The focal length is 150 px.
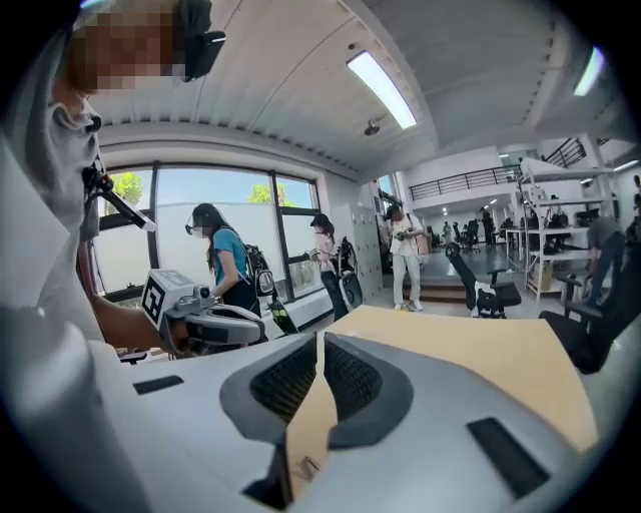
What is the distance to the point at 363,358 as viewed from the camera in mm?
68

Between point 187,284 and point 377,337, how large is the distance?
0.642 m

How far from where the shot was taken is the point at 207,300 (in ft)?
0.653

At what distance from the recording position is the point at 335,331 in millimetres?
664

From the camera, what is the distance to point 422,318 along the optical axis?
2.004 feet

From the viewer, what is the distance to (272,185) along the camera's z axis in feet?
6.608

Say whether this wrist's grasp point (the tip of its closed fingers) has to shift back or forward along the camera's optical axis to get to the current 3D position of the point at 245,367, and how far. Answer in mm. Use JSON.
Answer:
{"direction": "back", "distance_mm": 51}

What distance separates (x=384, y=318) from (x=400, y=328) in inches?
4.66

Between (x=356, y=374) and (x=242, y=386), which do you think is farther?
(x=356, y=374)

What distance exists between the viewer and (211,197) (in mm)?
1522

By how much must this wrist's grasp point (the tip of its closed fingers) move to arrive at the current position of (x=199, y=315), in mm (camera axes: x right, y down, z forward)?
(-152, 24, 52)

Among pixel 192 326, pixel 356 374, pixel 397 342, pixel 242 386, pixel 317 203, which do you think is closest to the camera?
pixel 242 386

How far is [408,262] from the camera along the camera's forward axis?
1996 mm

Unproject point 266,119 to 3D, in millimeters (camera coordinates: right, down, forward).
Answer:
(-626, -1570, 1325)

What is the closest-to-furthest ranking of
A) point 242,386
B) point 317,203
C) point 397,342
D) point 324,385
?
point 242,386, point 324,385, point 397,342, point 317,203

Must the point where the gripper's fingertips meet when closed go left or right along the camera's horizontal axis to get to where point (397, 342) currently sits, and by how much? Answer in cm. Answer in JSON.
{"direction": "right", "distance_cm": 29.6}

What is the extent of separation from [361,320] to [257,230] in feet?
5.589

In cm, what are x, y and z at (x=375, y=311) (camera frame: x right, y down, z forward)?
(29.9, 30.6, 79.3)

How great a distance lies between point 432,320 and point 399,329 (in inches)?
6.78

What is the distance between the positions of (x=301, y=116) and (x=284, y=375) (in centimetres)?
212.8

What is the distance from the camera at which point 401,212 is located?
1.904 m

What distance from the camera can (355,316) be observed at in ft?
2.560

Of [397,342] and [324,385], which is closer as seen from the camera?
[324,385]

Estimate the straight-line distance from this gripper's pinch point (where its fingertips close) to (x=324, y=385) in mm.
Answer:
419

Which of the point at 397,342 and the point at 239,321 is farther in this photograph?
the point at 397,342

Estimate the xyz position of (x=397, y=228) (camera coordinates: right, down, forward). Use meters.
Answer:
(1.031, -0.377, 1.921)
